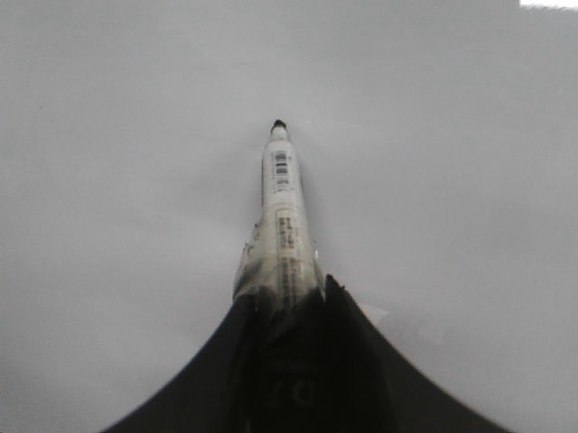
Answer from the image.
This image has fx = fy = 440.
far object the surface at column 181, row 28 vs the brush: Not in this picture
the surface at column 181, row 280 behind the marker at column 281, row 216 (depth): 8.1cm
